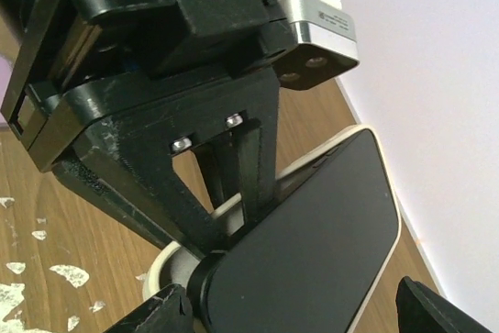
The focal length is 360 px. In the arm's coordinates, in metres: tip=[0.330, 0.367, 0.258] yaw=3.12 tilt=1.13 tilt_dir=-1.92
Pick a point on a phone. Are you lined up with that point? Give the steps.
Phone: at (280, 301)
Spot straight below the gripper: (260, 315)
Gap right in the image ≈ 0.009 m
Gap up in the image ≈ 0.006 m
Image right, in the arm's axes = (cos(yaw), sin(yaw)) = (cos(3.12), sin(3.12)) = (-1.000, 0.022)
Image up, in the arm's axes = (-sin(yaw), cos(yaw)) = (-0.022, -1.000)
Move = gap right × image right + gap up × image up = 0.009 × (-1.000, 0.022) + 0.006 × (-0.022, -1.000) = (-0.009, -0.006) m
Target = tip + move = (0.330, 0.367) + (-0.009, -0.006) = (0.321, 0.361) m
Distance to move = √((-0.009)² + (-0.006)²) = 0.011 m
Lined up (within 0.02 m)? 0.011 < 0.02, so yes
